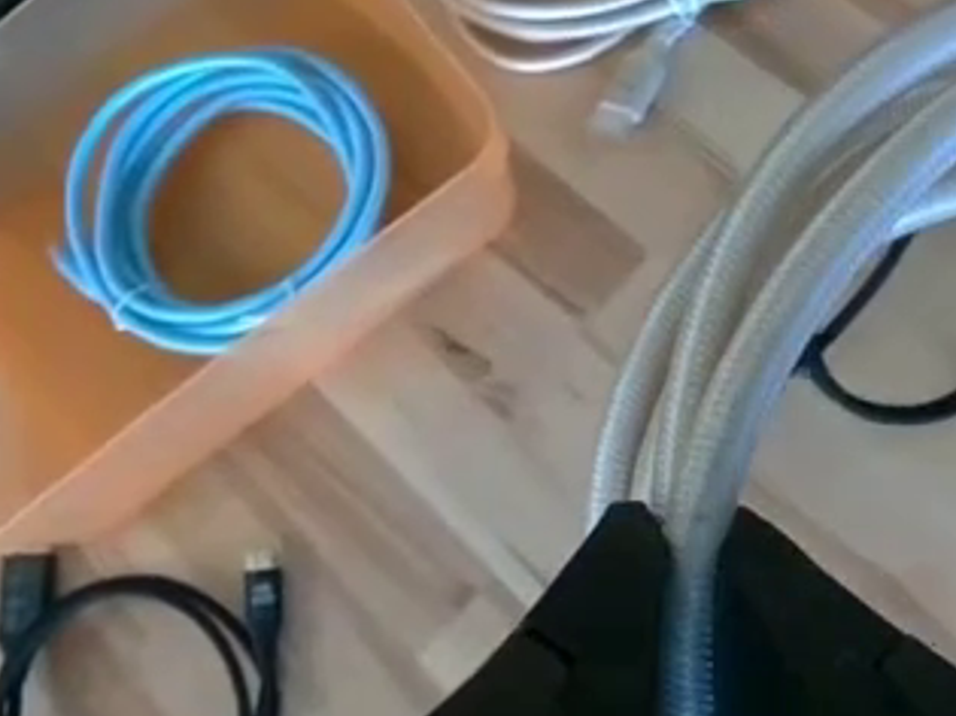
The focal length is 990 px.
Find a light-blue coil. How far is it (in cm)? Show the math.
Position in the image: (213, 180)
Opposite edges: (81, 290), (354, 81)
Size in pixels = sqrt((354 - 81)^2 + (290 - 81)^2) = 344 px
Physical size: about 14.2 cm
Distance from the camera = focal length * physical size / size in pixels = 990 * 14.2 / 344 = 40.9 cm
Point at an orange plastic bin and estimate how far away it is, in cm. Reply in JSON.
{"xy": [19, 365], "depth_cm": 43.6}
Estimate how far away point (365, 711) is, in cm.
37.4
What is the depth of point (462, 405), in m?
0.395
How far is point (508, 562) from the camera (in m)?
0.377
